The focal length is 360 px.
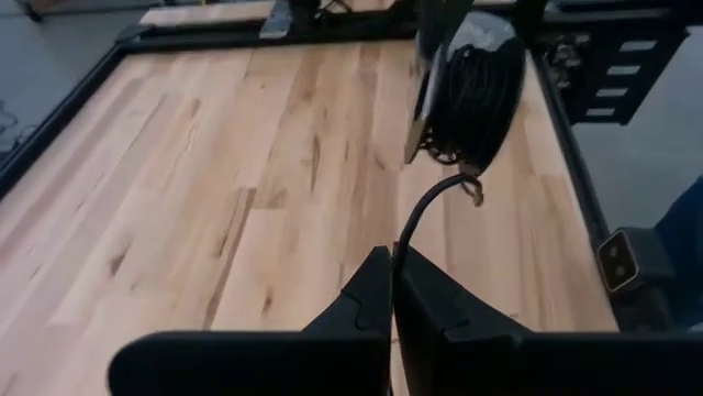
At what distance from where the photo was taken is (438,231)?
1.232 ft

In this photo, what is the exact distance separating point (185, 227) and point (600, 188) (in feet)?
4.37

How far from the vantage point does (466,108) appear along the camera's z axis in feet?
0.52

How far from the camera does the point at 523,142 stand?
0.44 meters

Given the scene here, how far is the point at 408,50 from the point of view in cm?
58.2

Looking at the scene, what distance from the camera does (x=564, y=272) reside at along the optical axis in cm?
33.5

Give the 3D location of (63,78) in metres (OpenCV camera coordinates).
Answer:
(-1.759, -0.739, 2.125)

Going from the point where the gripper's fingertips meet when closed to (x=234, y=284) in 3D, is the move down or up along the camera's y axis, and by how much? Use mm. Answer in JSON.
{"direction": "down", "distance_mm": 66}

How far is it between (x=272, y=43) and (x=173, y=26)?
0.754ft

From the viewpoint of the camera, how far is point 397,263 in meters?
0.09

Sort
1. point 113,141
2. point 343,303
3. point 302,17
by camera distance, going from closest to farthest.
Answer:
point 343,303 < point 113,141 < point 302,17

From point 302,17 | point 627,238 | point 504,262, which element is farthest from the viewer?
point 302,17

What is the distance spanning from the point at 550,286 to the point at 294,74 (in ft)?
1.54

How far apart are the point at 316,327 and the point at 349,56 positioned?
588mm

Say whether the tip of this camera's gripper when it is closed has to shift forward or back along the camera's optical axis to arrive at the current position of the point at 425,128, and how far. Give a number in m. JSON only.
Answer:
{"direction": "forward", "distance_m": 0.058}

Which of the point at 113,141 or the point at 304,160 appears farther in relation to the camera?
the point at 113,141

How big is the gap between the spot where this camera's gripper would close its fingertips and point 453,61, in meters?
0.10

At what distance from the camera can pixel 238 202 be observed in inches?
16.85

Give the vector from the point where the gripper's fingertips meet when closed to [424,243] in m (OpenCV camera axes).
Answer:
(0.062, 0.025, 0.259)

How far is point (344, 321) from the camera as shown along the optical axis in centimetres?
6.1

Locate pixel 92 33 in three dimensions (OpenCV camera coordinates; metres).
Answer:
(-1.816, -1.162, 2.443)

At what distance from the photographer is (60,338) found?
349mm

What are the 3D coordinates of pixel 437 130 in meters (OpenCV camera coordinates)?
(0.039, -0.033, 0.166)

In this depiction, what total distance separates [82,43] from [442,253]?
299.1 cm

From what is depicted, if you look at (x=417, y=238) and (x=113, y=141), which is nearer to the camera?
(x=417, y=238)

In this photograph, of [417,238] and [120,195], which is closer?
[417,238]

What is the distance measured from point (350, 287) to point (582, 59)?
696 millimetres
